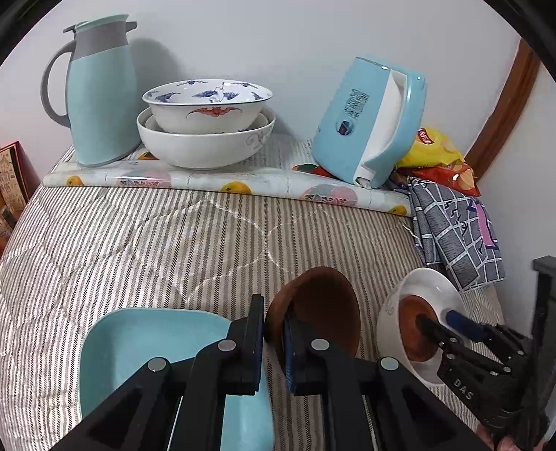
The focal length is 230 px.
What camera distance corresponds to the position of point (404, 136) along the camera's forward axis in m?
0.219

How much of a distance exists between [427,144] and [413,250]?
9.18 inches

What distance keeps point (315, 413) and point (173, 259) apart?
201mm

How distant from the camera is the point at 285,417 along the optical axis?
0.137 m

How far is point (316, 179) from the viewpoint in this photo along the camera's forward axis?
0.298m

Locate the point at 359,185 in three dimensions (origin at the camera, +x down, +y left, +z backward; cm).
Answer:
(-6.2, -12.4, -32.5)

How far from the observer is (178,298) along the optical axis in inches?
7.30

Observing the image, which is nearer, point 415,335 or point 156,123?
point 415,335

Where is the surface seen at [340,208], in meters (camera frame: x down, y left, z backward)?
(-0.025, -0.089, -0.313)

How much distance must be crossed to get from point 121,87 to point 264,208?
0.279 meters

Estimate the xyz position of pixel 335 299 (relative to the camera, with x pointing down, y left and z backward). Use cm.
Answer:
(4.3, -3.4, -12.4)

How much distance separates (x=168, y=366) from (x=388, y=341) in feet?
0.555

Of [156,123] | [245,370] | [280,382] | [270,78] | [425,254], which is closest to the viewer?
[245,370]

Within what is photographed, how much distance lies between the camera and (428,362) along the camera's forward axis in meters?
0.159

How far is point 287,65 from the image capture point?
324 millimetres

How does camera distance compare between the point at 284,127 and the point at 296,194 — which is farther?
the point at 284,127

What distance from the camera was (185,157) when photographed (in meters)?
0.238

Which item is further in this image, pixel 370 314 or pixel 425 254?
pixel 425 254

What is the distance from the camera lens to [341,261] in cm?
25.4

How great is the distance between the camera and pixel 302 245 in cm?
25.6

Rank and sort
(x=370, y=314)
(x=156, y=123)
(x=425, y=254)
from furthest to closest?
(x=425, y=254) → (x=156, y=123) → (x=370, y=314)

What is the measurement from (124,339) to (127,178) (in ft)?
0.657

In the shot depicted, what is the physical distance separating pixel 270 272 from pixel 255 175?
0.128 m
